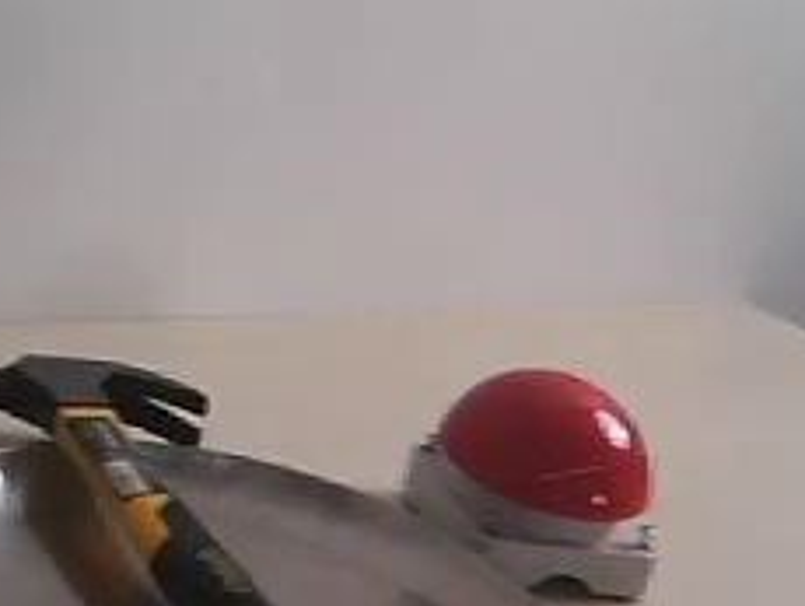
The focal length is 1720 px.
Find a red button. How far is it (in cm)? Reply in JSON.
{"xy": [533, 436], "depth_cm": 67.7}
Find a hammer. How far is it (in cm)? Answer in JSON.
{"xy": [82, 401], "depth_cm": 59.0}
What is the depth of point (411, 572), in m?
0.66
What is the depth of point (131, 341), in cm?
81.1
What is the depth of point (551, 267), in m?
0.99
